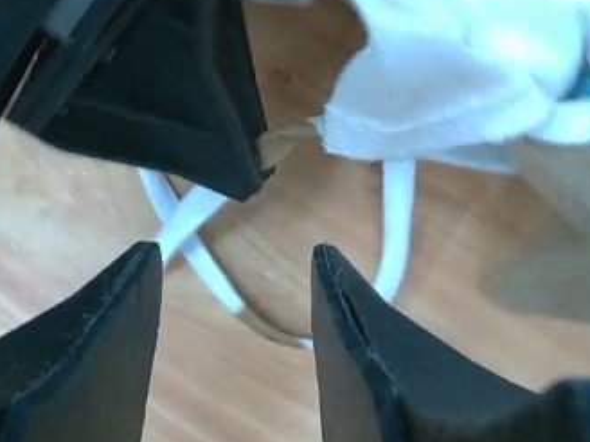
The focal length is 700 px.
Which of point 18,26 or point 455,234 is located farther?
point 455,234

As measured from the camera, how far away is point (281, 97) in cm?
29.7

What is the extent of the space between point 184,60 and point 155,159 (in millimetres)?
46

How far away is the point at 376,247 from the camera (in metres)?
0.29

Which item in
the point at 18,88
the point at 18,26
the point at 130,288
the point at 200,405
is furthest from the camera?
the point at 200,405

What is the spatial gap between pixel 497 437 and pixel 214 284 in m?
0.25

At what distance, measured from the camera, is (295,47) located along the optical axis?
29.8 centimetres

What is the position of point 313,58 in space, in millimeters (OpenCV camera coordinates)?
(8, -70, 298)

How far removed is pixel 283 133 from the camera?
9.06 inches

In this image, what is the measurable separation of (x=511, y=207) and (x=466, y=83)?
0.497 ft

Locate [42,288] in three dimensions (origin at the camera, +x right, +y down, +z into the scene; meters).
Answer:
(-0.104, 0.028, 0.286)

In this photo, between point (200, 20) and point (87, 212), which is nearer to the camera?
point (200, 20)

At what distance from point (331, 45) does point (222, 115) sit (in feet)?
0.36

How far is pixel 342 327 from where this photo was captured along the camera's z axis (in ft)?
0.33

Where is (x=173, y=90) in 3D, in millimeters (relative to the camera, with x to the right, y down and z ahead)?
(-35, -38, 199)

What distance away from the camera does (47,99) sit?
18.4 centimetres

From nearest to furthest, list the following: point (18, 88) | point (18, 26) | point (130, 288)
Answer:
point (130, 288)
point (18, 26)
point (18, 88)

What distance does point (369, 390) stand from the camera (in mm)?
75

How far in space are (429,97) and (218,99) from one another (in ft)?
0.21

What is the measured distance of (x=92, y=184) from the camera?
11.43 inches

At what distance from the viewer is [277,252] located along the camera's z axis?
0.29 meters

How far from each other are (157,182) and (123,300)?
0.605ft

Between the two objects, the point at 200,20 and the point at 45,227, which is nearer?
the point at 200,20
